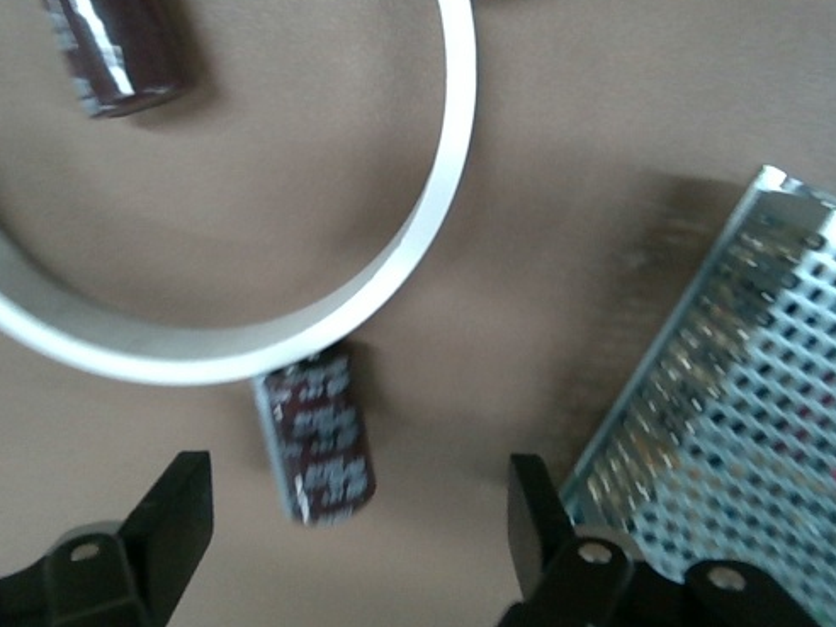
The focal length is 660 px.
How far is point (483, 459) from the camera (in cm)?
21.1
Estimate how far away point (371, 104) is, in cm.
18.5
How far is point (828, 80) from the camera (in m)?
0.179
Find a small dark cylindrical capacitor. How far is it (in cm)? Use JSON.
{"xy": [315, 439], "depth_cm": 18.6}
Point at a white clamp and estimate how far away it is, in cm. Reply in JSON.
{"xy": [191, 333], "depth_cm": 20.2}
